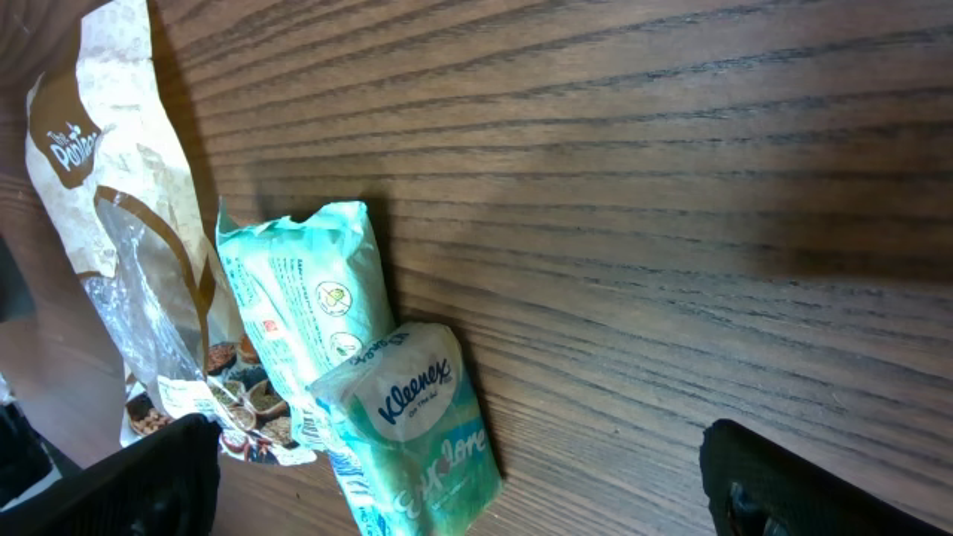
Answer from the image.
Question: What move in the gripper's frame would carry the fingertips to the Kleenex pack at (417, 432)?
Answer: left by 18 mm, down by 41 mm, forward by 46 mm

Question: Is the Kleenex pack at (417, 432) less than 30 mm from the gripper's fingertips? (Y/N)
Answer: N

